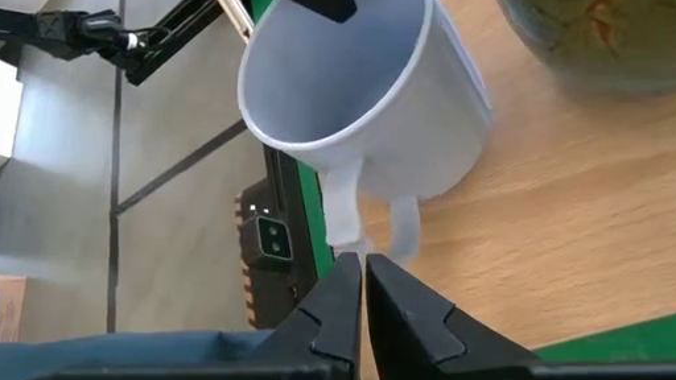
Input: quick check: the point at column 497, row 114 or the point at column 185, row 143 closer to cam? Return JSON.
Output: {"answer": "point at column 497, row 114"}
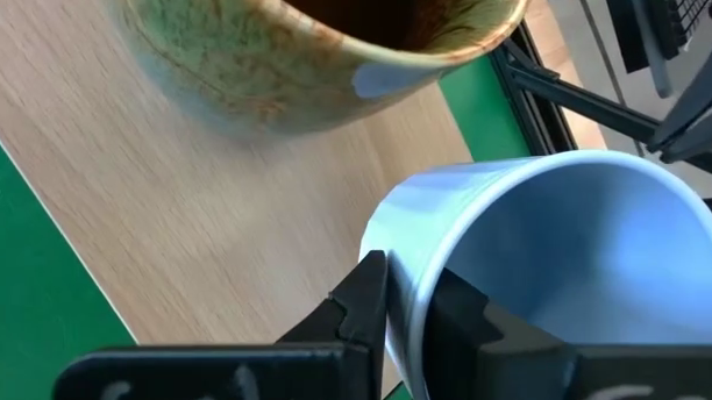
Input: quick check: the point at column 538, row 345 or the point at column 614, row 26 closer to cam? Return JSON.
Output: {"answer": "point at column 538, row 345"}
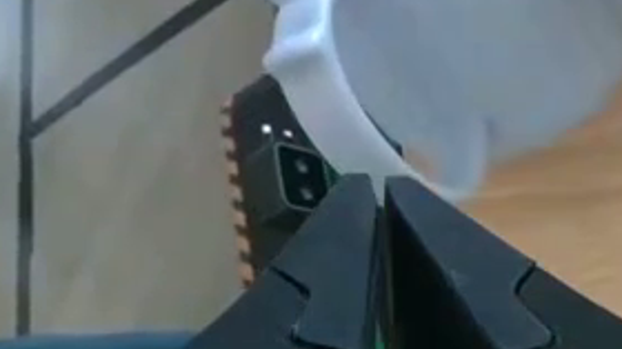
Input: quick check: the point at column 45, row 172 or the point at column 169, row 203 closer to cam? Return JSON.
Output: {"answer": "point at column 169, row 203"}
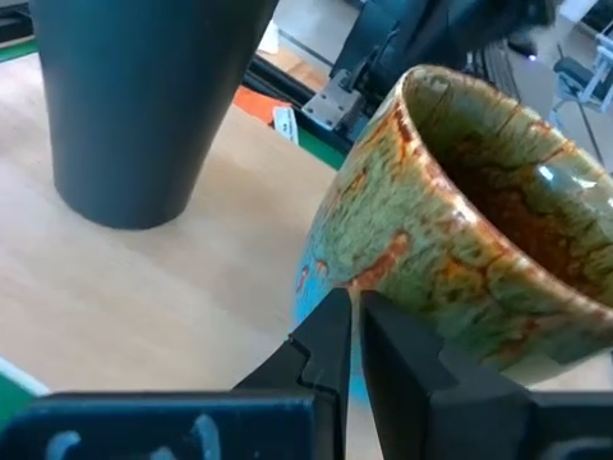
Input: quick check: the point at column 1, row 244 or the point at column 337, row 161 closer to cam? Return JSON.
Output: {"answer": "point at column 1, row 244"}
